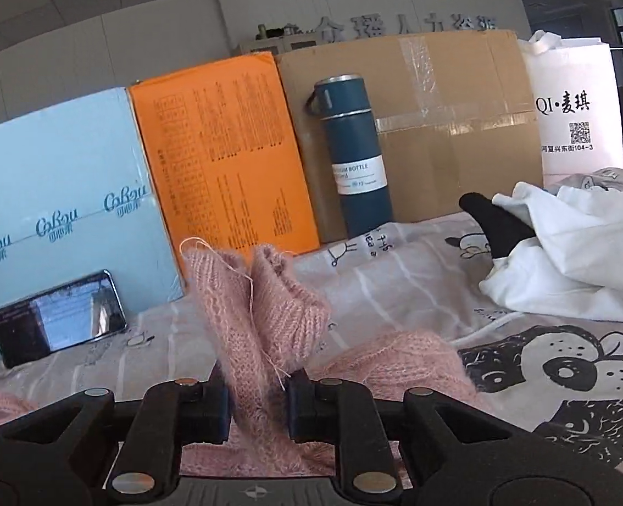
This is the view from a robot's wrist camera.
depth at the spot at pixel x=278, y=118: 0.53 m
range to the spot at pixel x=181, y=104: 0.49 m
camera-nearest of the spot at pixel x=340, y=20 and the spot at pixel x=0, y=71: the spot at pixel x=0, y=71
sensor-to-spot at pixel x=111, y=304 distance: 0.43 m
